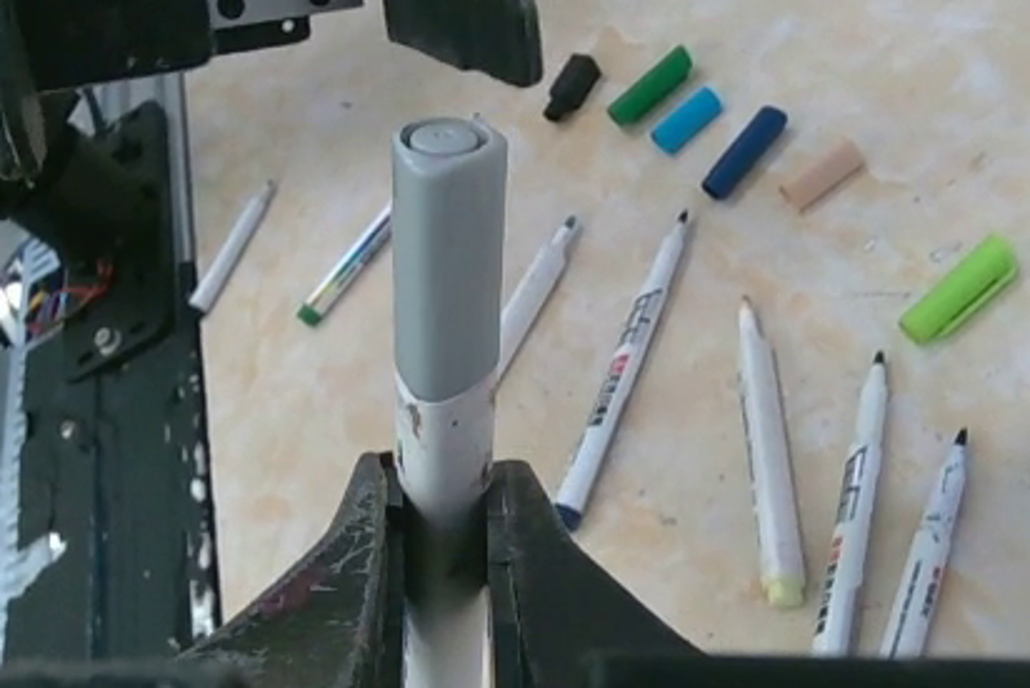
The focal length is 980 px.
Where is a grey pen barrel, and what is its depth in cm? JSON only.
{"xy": [448, 163], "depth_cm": 9.6}
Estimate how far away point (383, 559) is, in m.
0.103
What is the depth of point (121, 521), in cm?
45.4
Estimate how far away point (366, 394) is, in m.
0.427
